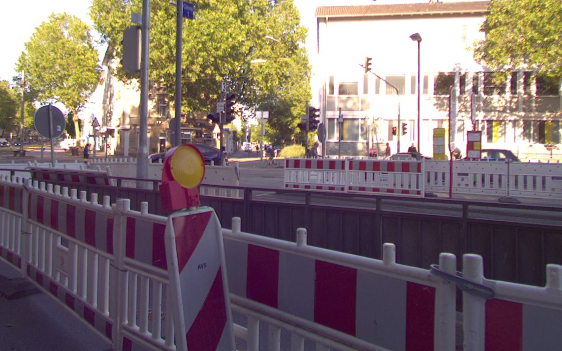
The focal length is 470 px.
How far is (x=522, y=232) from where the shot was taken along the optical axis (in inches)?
358

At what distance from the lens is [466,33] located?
3838cm

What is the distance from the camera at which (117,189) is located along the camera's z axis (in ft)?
20.0

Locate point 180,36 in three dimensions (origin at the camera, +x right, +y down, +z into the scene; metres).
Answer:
(-1.24, -1.67, 5.61)

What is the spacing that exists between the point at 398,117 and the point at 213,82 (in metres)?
16.7

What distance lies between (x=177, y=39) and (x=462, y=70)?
37.0 metres

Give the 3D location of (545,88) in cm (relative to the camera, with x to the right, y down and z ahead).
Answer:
(2169, -704, 4073)

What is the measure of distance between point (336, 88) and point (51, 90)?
41.7 m

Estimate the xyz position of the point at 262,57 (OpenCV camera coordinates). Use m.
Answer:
(-1.98, -11.88, 47.71)

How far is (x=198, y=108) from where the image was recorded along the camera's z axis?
4219cm

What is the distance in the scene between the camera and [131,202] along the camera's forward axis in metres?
5.83

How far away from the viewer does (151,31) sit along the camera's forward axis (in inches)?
241

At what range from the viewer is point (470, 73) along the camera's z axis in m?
38.4

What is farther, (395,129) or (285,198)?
(395,129)

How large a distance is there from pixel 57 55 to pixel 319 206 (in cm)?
5490

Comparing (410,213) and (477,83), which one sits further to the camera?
(477,83)

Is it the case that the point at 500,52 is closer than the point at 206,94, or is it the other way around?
the point at 500,52

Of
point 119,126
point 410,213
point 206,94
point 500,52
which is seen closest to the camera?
point 410,213

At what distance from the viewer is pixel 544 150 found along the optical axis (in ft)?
126

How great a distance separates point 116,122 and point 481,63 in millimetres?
42459

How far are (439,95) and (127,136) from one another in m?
34.1

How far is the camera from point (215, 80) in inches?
1723

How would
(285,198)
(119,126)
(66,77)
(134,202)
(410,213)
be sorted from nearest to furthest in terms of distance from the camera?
(134,202) → (410,213) → (285,198) → (119,126) → (66,77)
